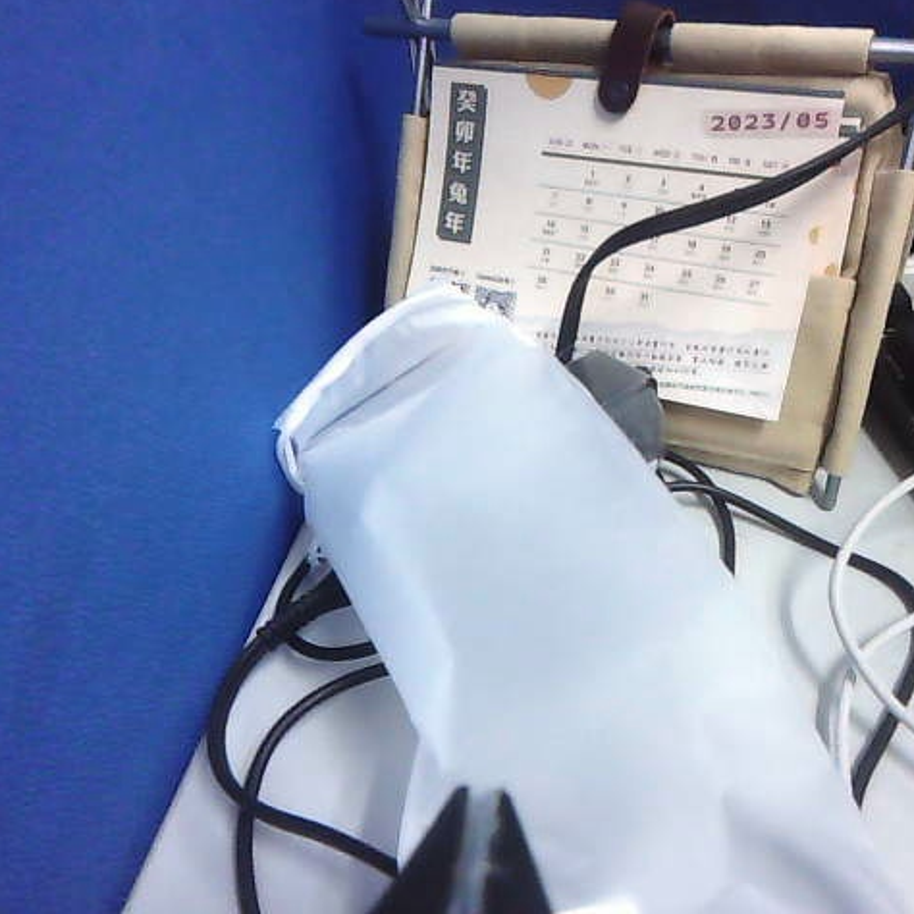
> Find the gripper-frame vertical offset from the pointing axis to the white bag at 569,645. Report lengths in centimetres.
6.8 centimetres down
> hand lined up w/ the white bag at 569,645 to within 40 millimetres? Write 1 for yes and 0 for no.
0
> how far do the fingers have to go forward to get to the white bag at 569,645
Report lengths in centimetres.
10.3 centimetres
